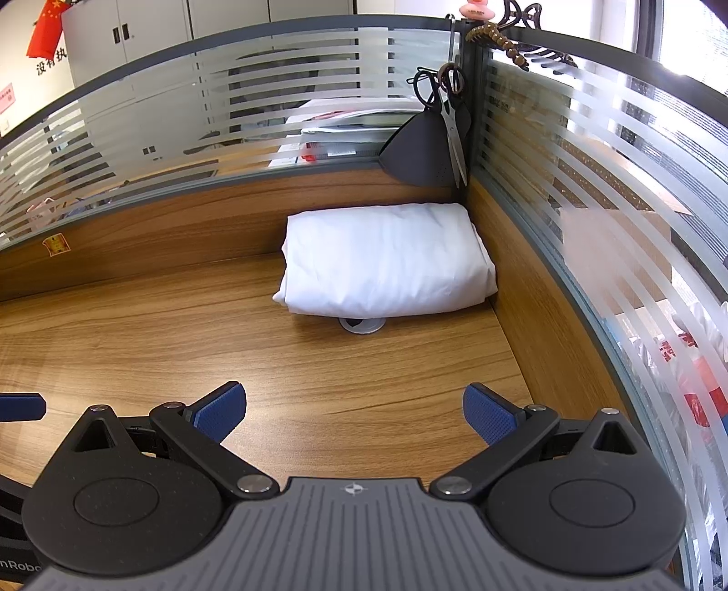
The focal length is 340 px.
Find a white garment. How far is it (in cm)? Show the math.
Position in the image: (386, 261)
Opposite edges: (286, 267), (488, 255)
Size in the image = sqrt((488 - 286)^2 + (267 - 255)^2) = 202 px
Actual size ≈ 23.4 cm
Depth = focal length * actual size / size in the image = 340 * 23.4 / 202 = 39.4 cm
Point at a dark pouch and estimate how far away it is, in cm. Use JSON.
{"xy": [418, 152], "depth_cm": 39.7}
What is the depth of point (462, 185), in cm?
42.8
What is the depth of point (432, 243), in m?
0.396
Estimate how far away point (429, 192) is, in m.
0.445
